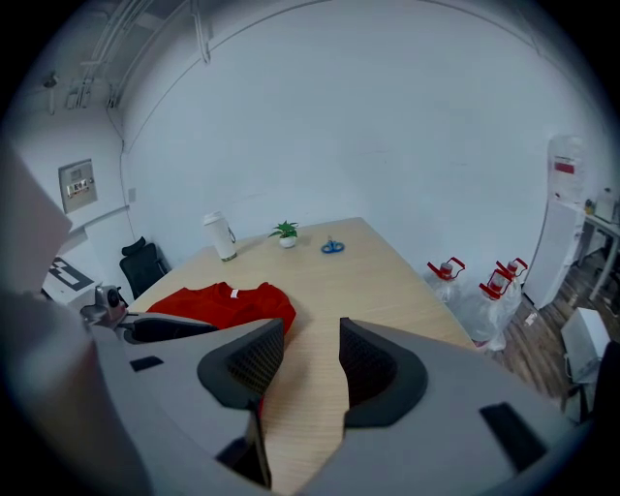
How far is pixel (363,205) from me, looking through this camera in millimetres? It's roughly 692 millimeters from the lens.
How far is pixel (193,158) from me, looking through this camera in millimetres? It's roughly 766 millimeters from the lens.
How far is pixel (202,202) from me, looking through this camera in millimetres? It's roughly 910 millimeters from the lens.
